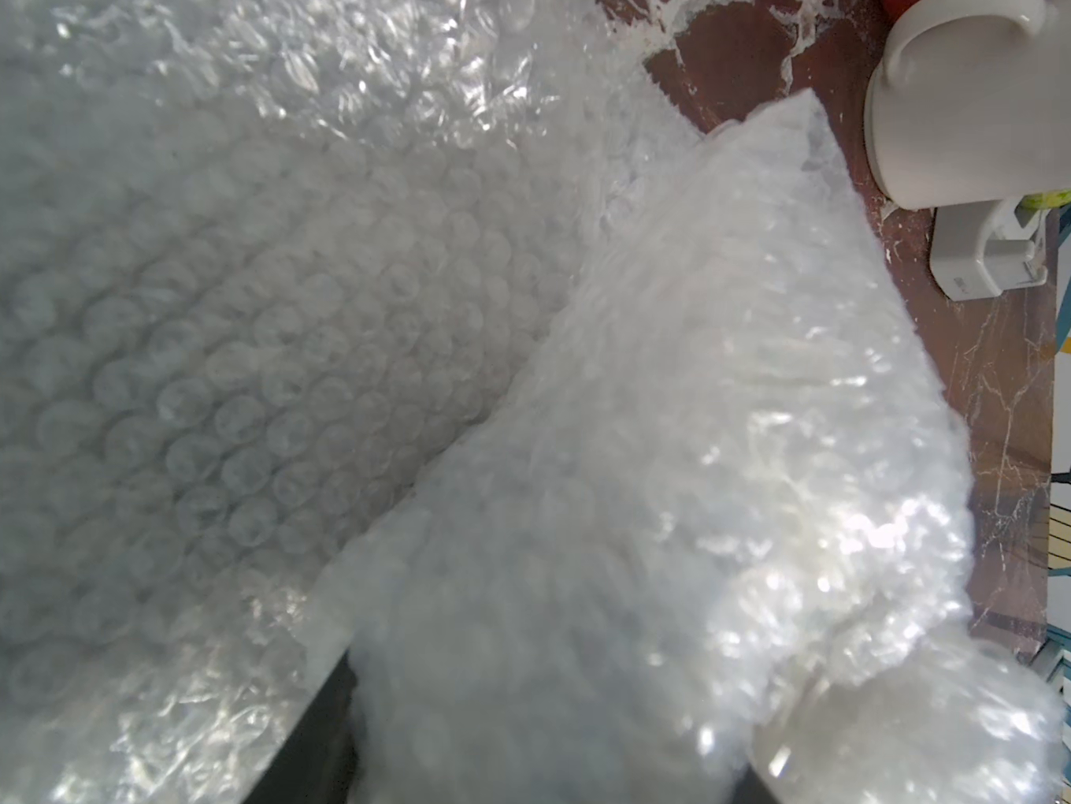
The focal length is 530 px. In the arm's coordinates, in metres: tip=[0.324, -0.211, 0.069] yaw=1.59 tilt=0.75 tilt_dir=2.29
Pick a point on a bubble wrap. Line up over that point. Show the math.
Bubble wrap: pixel (203, 156)
Where the gripper would land: (391, 550)
Gap right in the image ≈ -0.041 m
Gap up in the image ≈ 0.087 m
Image right, in the arm's axes = (cos(yaw), sin(yaw)) = (cos(1.59), sin(1.59)) = (-0.019, 1.000)
Image up, in the arm's axes = (-sin(yaw), cos(yaw)) = (-1.000, -0.019)
Move = gap right · image right + gap up · image up = -0.041 · (-0.019, 1.000) + 0.087 · (-1.000, -0.019) = (-0.086, -0.043) m
Goal = tip + move = (0.324, -0.211) + (-0.086, -0.043) = (0.238, -0.254) m
Distance to move = √((-0.086)² + (-0.043)²) = 0.096 m
Lined up before the move (within 0.02 m)? 0.096 ≥ 0.02, so no
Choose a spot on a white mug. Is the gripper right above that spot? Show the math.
White mug: pixel (1002, 91)
Where the gripper would land: (391, 550)
Gap right in the image ≈ 0.252 m
Gap up in the image ≈ 0.148 m
Image right, in the arm's axes = (cos(yaw), sin(yaw)) = (cos(1.59), sin(1.59)) = (-0.019, 1.000)
Image up, in the arm's axes = (-sin(yaw), cos(yaw)) = (-1.000, -0.019)
Move = gap right · image right + gap up · image up = 0.252 · (-0.019, 1.000) + 0.148 · (-1.000, -0.019) = (-0.153, 0.249) m
Goal = tip + move = (0.324, -0.211) + (-0.153, 0.249) = (0.171, 0.038) m
Distance to move = √((-0.153)² + 0.249²) = 0.292 m
Lined up (within 0.02 m)? 0.292 ≥ 0.02, so no
